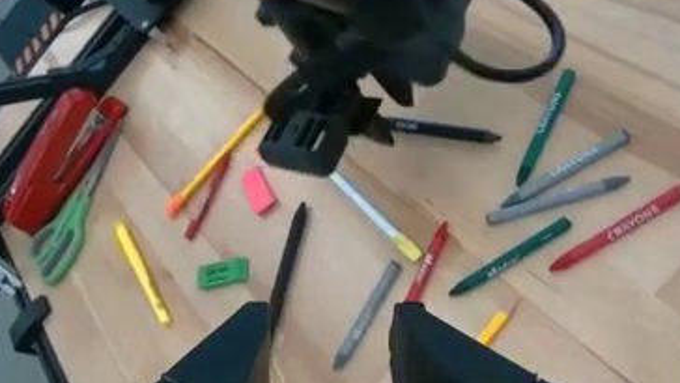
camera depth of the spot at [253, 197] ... 525 mm
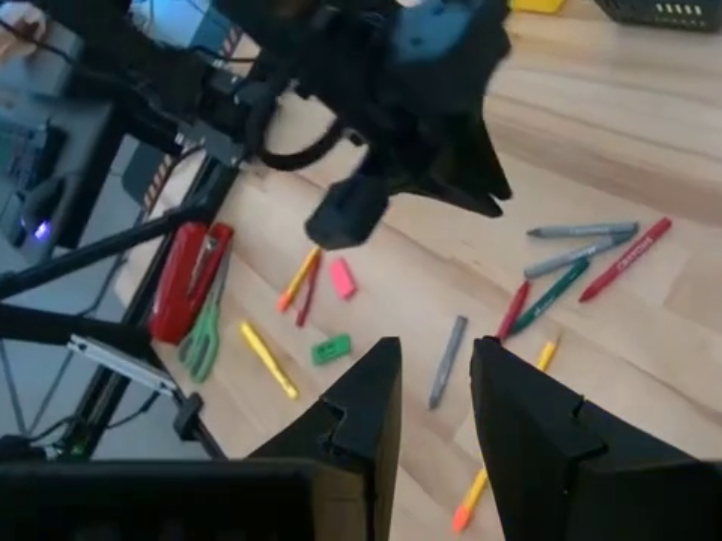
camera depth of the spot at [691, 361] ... 317 mm
